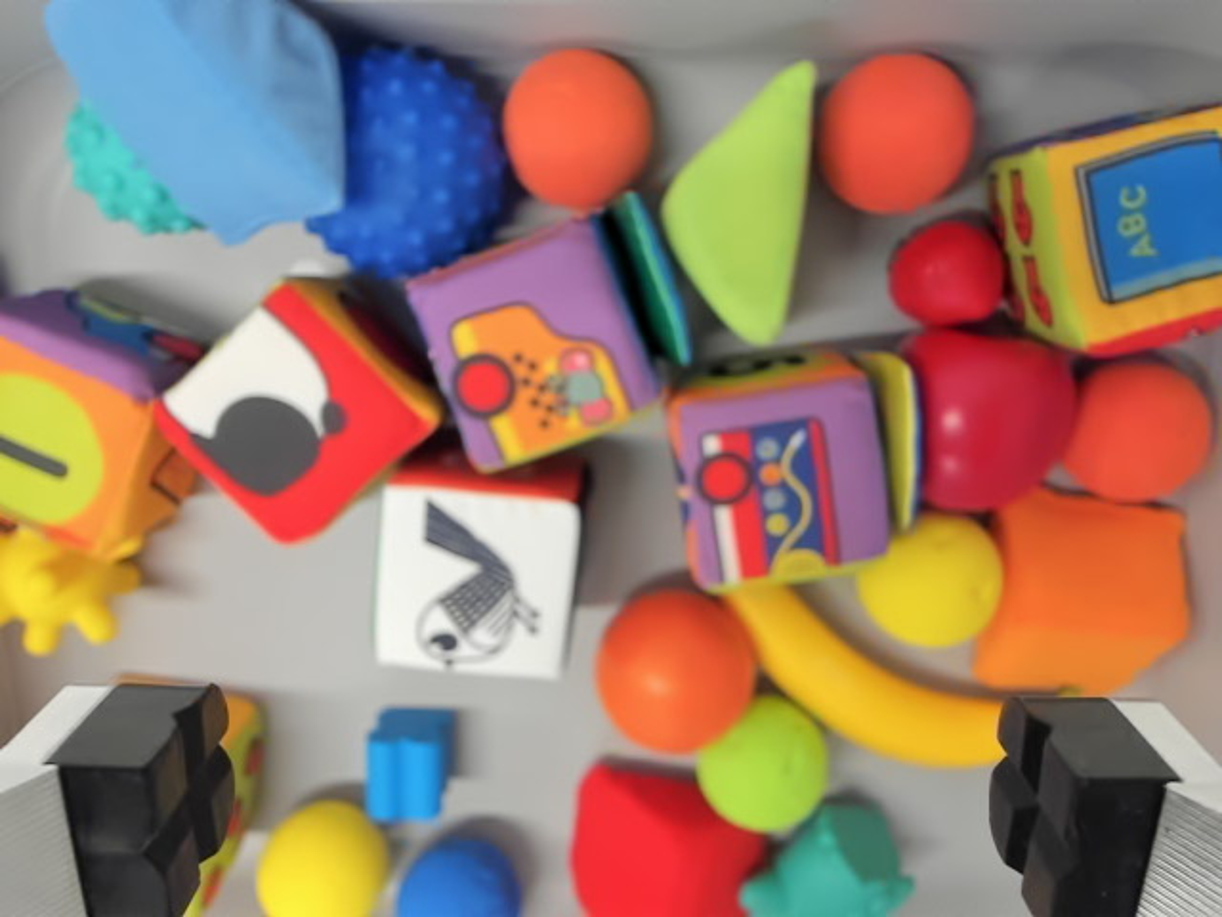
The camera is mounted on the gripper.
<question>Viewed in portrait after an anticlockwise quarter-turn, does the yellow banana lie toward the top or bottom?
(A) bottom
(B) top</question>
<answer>B</answer>
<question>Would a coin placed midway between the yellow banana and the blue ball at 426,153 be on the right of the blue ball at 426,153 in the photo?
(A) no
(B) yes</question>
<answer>B</answer>
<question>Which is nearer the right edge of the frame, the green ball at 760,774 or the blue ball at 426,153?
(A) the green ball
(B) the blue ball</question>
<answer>A</answer>
